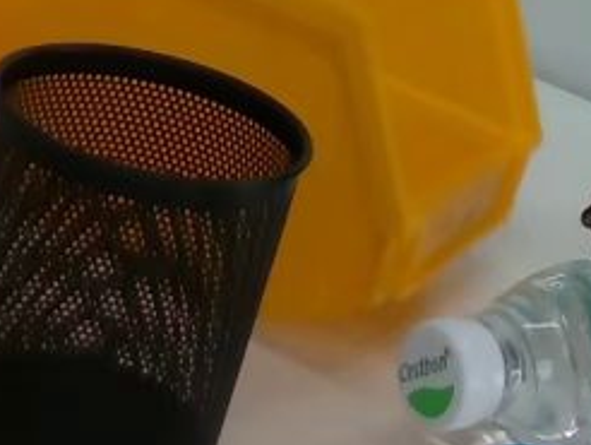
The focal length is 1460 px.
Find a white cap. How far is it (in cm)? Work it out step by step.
Pixel: (450, 374)
Opposite edges: (452, 318), (452, 429)
Size in pixels = 429 - 318 = 111 px
Real size: about 3.2 cm
Depth = focal length * real size / size in pixels = 1460 * 3.2 / 111 = 42.1 cm
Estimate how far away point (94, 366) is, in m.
0.35
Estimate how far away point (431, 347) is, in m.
0.44
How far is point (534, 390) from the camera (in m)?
0.46
